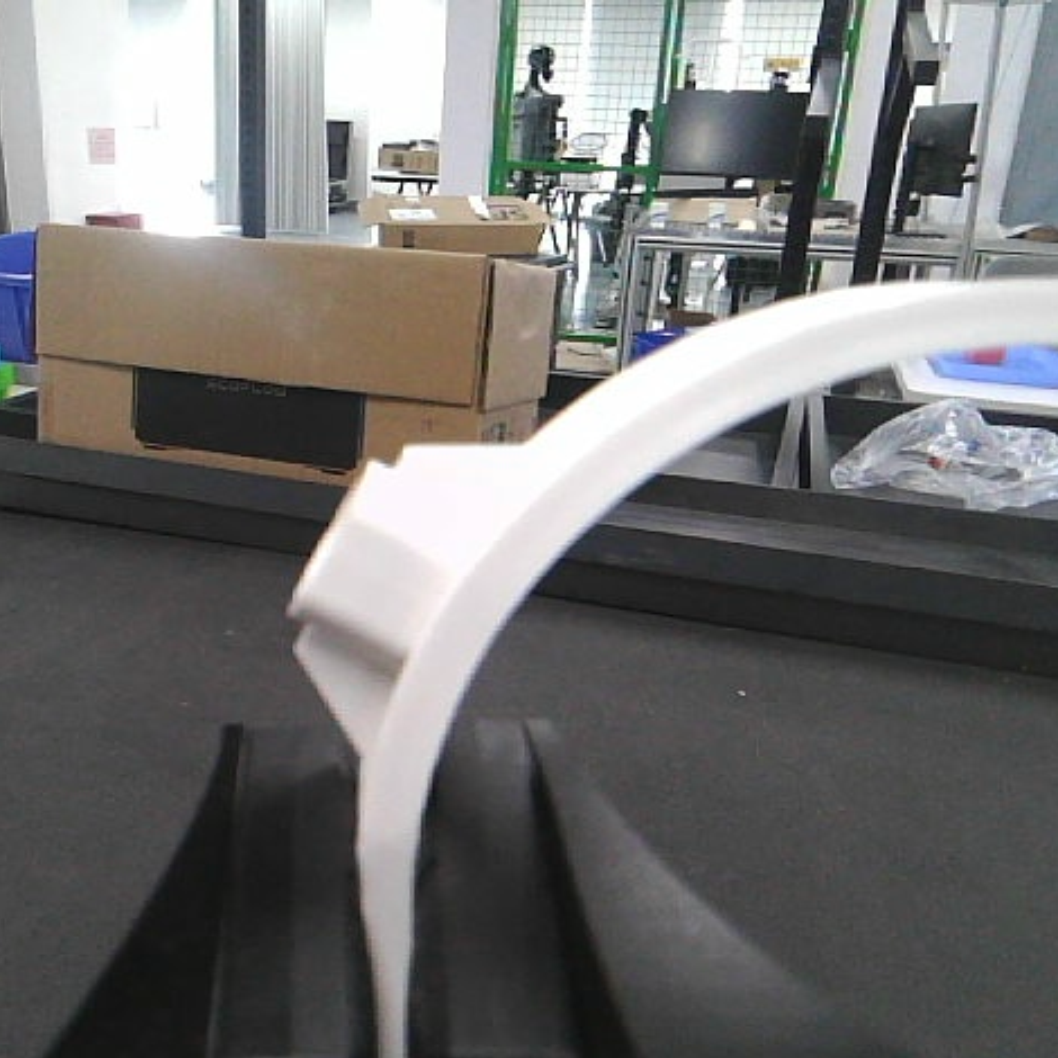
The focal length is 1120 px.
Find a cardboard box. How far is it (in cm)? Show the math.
Position in the image: (278, 359)
Edge pixels: (36, 341), (545, 378)
Size in pixels = sqrt((545 - 36)^2 + (378 - 341)^2) = 510 px
Actual size: about 50.0 cm
Distance from the camera = focal length * actual size / size in pixels = 1120 * 50.0 / 510 = 109.8 cm
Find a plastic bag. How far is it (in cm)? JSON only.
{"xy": [937, 449], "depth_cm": 146.9}
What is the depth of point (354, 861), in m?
0.087
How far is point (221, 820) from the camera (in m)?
0.093
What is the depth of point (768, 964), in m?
0.074
